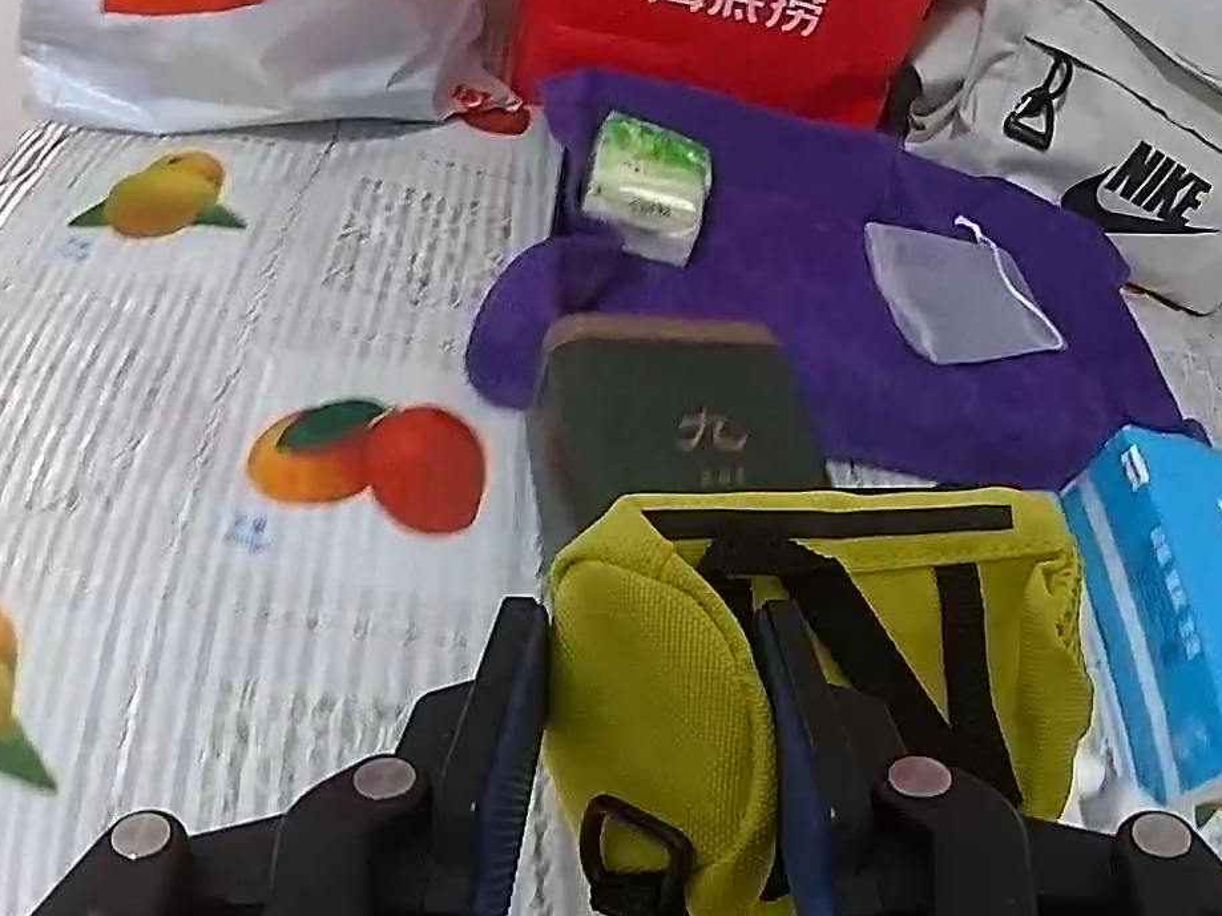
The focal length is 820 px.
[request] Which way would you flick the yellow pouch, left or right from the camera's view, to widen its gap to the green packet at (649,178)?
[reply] right
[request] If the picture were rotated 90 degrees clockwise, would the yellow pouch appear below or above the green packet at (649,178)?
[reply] below
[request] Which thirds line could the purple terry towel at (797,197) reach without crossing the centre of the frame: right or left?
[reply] right
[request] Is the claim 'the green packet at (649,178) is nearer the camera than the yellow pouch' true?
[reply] no
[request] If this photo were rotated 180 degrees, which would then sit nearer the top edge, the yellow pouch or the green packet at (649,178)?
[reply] the yellow pouch
